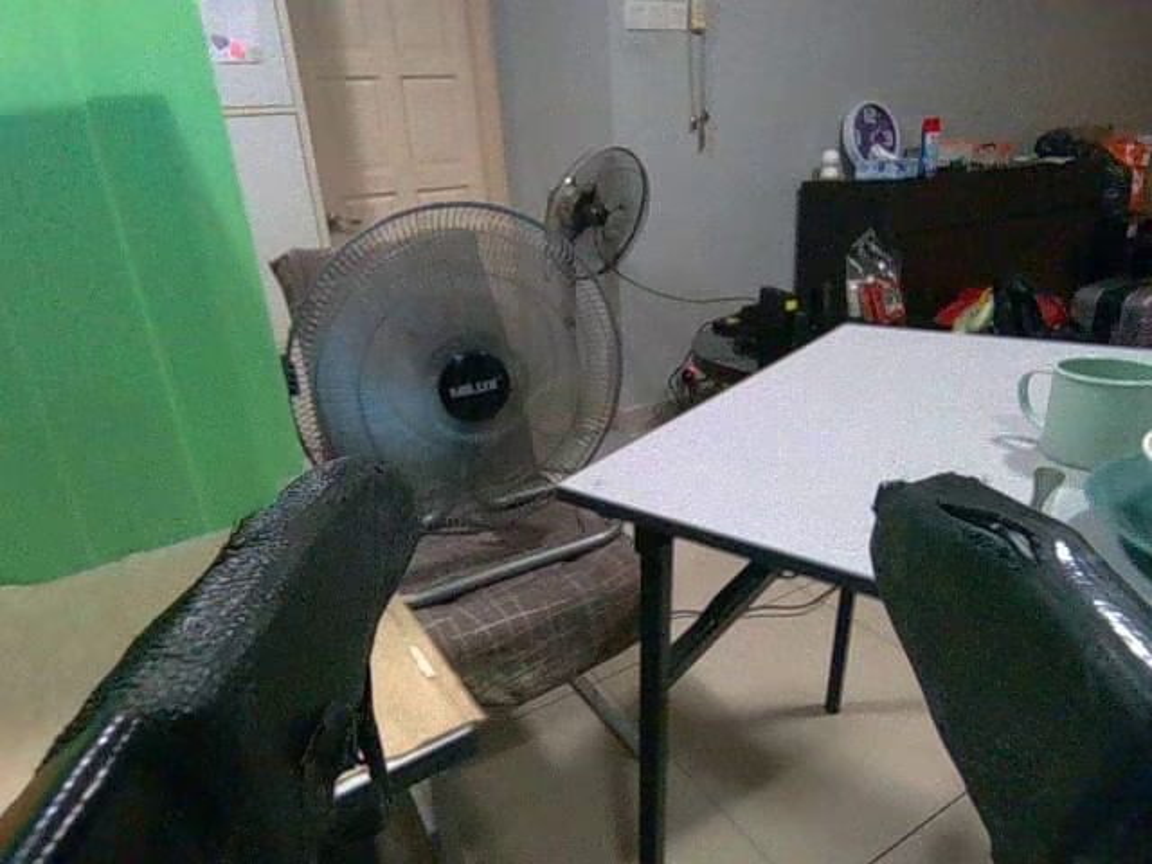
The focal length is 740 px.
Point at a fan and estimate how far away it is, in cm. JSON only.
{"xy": [454, 350], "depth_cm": 90.8}
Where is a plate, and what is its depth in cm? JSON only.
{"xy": [1118, 490], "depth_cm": 46.8}
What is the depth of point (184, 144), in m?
0.523
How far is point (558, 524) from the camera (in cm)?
107.4
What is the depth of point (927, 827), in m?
0.958
